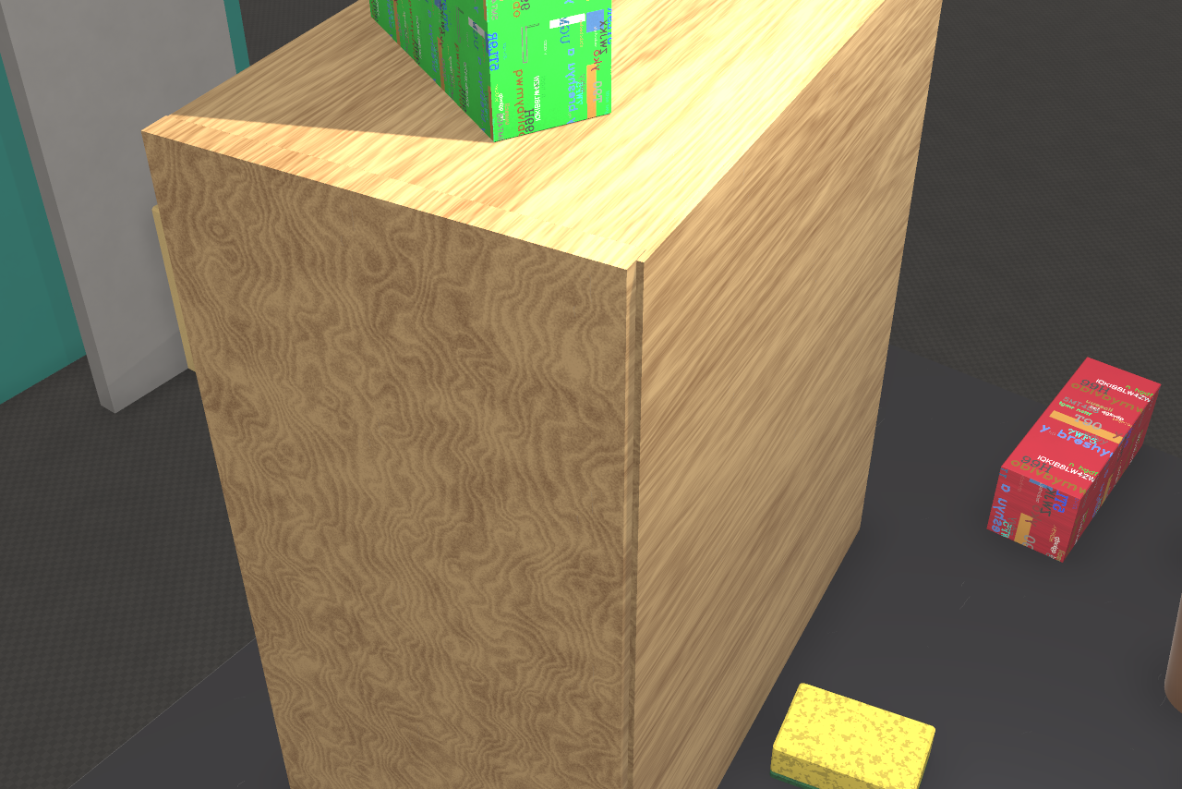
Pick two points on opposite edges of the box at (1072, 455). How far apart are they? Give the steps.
Physical span: about 9.3 cm
Edges: (1031, 427), (1115, 484)
Apparent span = sqrt((1115 - 1031)^2 + (484 - 427)^2) = 102 px
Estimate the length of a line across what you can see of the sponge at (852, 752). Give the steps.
Physical span: about 10.3 cm
Edges: (780, 728), (922, 775)
Apparent span = sqrt((922 - 780)^2 + (775 - 728)^2) = 150 px
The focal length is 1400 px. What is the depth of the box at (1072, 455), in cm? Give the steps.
Depth = focal length * physical span / apparent span = 1400 * 9.3 / 102 = 127.6 cm
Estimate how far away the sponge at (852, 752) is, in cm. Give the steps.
Depth = focal length * physical span / apparent span = 1400 * 10.3 / 150 = 96.1 cm
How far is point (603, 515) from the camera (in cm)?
67.5
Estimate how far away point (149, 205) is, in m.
2.209
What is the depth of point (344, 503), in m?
0.773
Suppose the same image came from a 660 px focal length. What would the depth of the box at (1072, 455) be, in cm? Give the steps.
Depth = focal length * physical span / apparent span = 660 * 9.3 / 102 = 60.2 cm
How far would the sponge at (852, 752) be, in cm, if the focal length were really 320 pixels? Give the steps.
Depth = focal length * physical span / apparent span = 320 * 10.3 / 150 = 22.0 cm
